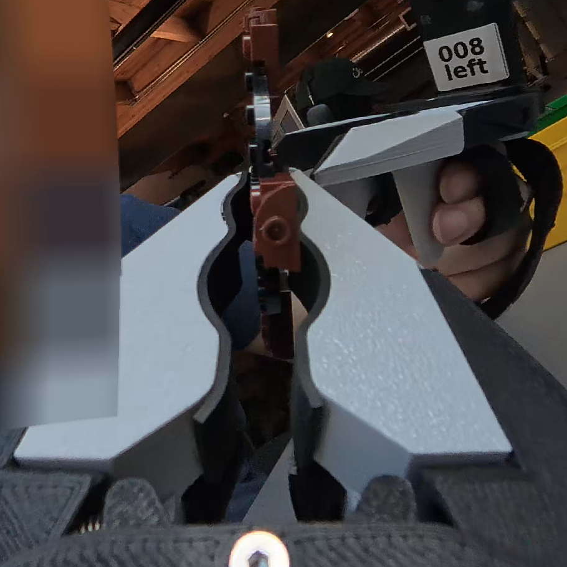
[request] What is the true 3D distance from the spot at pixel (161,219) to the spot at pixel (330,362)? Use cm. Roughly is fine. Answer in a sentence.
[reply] Measured point to point, the spot at pixel (161,219) and the spot at pixel (330,362) are 45cm apart.
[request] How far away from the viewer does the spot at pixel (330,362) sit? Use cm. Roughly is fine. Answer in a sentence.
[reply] The spot at pixel (330,362) sits 8cm from the camera.
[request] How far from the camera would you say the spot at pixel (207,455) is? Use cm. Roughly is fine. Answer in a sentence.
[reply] The spot at pixel (207,455) is at a depth of 8cm.
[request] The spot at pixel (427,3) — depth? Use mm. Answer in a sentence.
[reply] The distance between the lens and the spot at pixel (427,3) is 243mm.
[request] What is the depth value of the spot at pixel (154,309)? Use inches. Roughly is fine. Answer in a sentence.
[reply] Looking through the camera, the spot at pixel (154,309) is about 3in away.
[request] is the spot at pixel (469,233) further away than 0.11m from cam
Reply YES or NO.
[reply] YES
